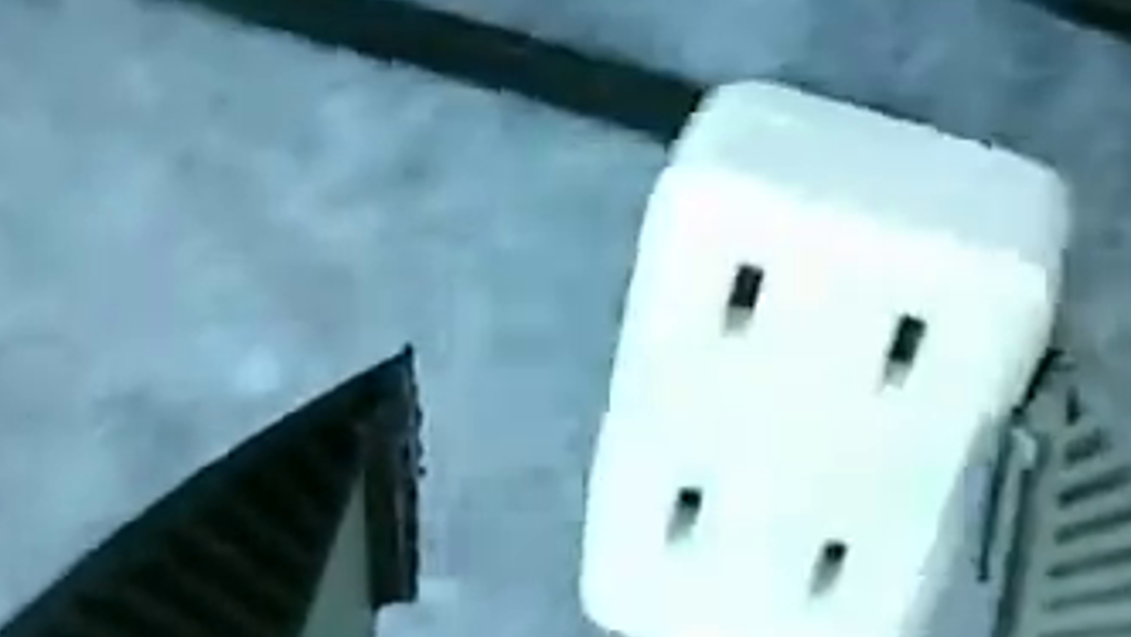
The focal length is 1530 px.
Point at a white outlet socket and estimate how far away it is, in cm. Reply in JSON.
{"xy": [826, 403], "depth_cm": 11.5}
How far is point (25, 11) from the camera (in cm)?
12.0
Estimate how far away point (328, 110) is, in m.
0.12
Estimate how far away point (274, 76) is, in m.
0.12
